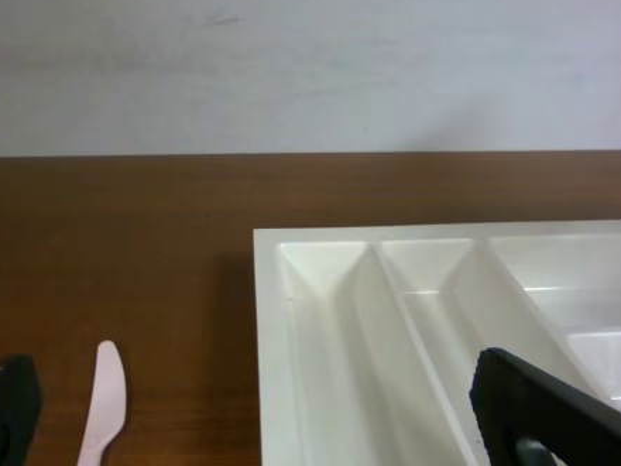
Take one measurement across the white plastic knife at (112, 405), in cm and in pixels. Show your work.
Physical size ≈ 2.4 cm
Opposite edges: (90, 402), (126, 408)
Size in the image = √((126 - 90)² + (408 - 402)²) = 36 px
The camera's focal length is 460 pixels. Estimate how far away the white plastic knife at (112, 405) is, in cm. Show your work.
Distance from the camera = focal length · physical size / size in the image = 460 · 2.4 / 36 = 30.7 cm
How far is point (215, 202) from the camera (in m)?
0.508
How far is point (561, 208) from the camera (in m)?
0.486
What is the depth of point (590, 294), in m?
0.372
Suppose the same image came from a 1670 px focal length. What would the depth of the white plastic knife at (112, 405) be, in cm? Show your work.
Distance from the camera = focal length · physical size / size in the image = 1670 · 2.4 / 36 = 111.3 cm
